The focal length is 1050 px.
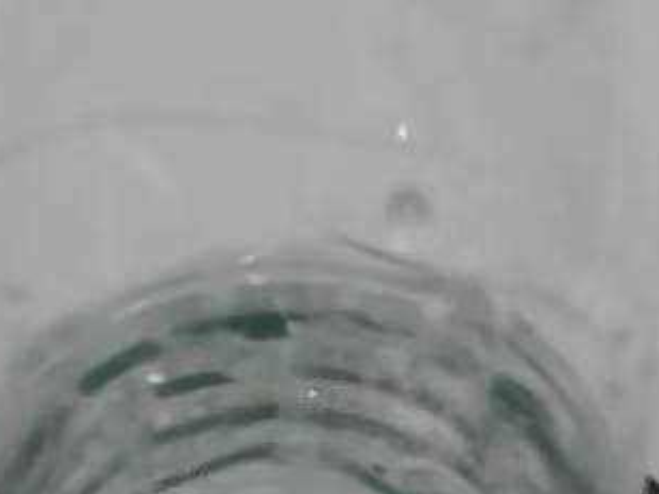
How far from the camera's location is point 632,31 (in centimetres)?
31.8

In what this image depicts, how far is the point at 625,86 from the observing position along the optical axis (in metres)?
0.29

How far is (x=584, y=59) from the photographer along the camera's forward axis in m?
0.31

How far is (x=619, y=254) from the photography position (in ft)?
0.81

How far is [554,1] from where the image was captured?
33.6 centimetres

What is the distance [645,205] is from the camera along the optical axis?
0.26 metres

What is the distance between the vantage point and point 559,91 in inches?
11.78
